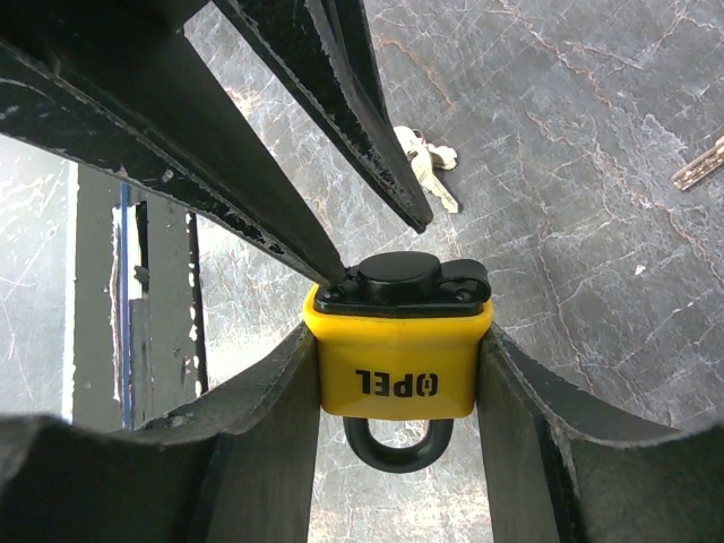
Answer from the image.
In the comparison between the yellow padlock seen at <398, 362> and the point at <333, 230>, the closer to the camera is the yellow padlock seen at <398, 362>.
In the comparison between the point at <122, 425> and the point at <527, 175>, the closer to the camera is the point at <527, 175>.
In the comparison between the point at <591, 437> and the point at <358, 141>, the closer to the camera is the point at <591, 437>.
